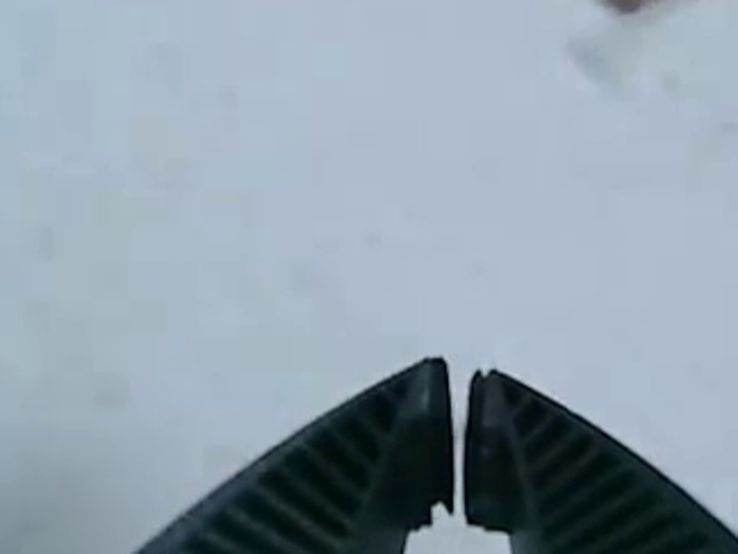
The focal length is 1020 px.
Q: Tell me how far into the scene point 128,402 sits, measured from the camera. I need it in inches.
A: Approximately 7.2 in.
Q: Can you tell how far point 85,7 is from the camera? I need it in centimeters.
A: Approximately 20.7 cm.
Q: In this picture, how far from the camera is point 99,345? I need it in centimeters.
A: Approximately 18.5 cm.
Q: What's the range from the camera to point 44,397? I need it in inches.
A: Approximately 7.1 in.
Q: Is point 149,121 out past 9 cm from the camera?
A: Yes.
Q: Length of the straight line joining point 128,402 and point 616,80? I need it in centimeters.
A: Approximately 13.1 cm.
